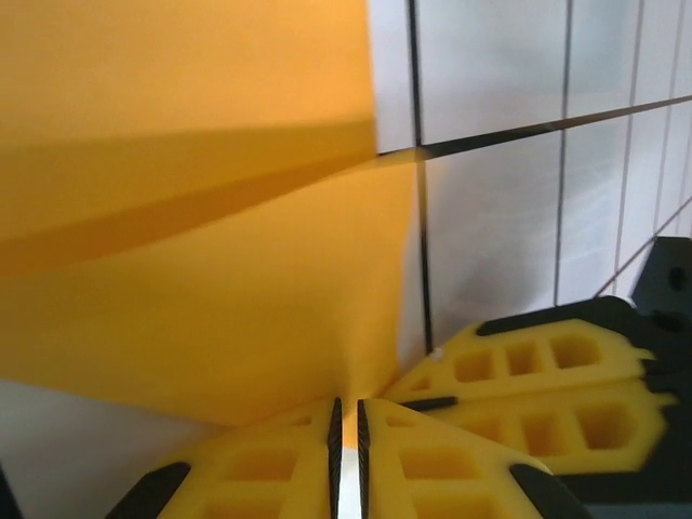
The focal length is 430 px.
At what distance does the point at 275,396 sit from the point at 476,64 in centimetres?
10.7

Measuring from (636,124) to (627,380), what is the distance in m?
0.222

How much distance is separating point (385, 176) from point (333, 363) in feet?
0.152

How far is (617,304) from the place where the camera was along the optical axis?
10.9 centimetres

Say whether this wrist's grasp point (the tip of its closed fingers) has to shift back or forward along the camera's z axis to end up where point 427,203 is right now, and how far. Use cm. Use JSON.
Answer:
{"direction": "forward", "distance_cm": 2.4}

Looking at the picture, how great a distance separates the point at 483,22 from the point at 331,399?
0.371 ft

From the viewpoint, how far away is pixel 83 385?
0.209 feet

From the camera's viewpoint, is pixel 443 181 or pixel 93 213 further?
pixel 443 181

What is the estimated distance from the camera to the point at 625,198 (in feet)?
0.849

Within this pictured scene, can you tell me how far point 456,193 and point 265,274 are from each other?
7.0 centimetres

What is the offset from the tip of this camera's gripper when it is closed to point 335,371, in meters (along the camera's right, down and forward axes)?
(-0.003, -0.009, 0.007)

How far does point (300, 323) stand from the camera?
3.57 inches

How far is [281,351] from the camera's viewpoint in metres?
0.088

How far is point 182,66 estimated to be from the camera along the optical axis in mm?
67

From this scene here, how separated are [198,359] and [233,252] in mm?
20

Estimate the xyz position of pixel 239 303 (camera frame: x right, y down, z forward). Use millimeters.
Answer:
(-19, 8, 80)

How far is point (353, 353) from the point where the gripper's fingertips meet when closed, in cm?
1.6

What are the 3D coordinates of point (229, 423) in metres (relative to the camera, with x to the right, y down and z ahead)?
(-0.022, 0.031, 0.083)

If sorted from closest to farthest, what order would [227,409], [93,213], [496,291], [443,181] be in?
[93,213], [227,409], [443,181], [496,291]

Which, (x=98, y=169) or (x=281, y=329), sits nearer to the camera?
(x=98, y=169)

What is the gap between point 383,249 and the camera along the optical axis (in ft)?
0.352

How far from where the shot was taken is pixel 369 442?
0.233 feet

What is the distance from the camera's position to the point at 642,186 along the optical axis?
11.20 inches

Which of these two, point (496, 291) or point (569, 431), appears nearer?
point (569, 431)

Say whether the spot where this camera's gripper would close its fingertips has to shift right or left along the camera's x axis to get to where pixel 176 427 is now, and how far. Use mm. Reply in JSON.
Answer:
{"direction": "left", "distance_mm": 31}

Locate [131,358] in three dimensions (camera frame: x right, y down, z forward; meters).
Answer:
(-0.034, 0.015, 0.067)

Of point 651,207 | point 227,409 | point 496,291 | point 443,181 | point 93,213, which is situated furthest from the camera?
point 651,207
